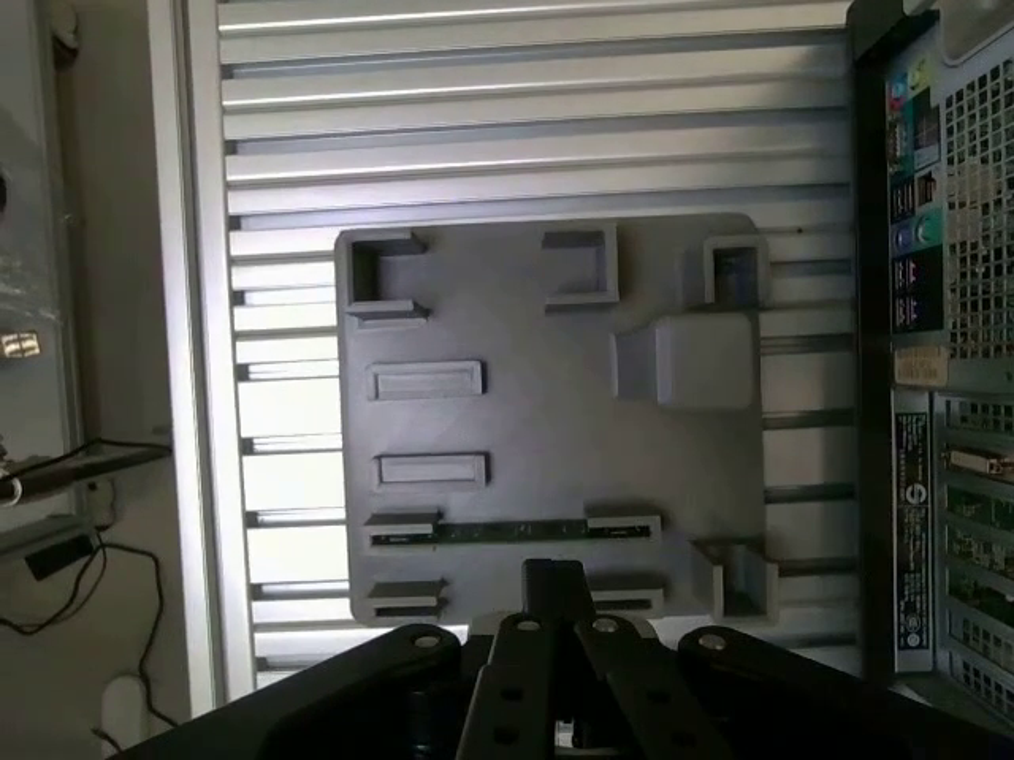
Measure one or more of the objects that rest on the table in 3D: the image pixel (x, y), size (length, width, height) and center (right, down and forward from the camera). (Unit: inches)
gray plastic fixture board: [587, 391], [8.4, 7.9, 5.8], [0.9, 0.8, 10.1] in

